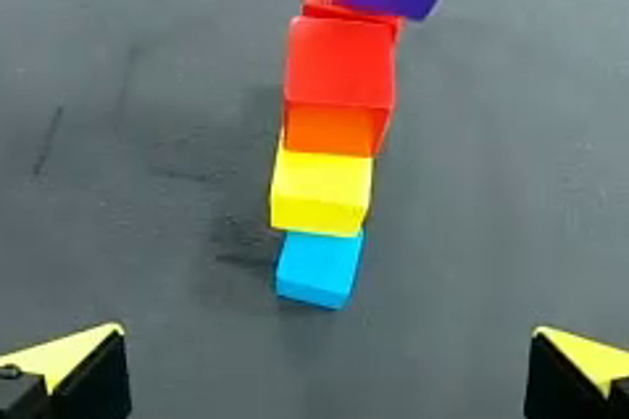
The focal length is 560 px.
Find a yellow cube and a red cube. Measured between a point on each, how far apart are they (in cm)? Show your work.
Yellow cube: at (319, 188), depth ≈ 17.1 cm
Red cube: at (338, 83), depth ≈ 15.9 cm
Gap across the image ≈ 3.2 cm
Depth gap = 17.1 - 15.9 = 1.2 cm
Distance = sqrt(gap across the image^2 + depth gap^2) = sqrt(3.2^2 + 1.2^2) = 3.4 cm
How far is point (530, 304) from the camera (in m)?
0.251
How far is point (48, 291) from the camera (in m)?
0.229
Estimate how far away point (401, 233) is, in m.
0.263
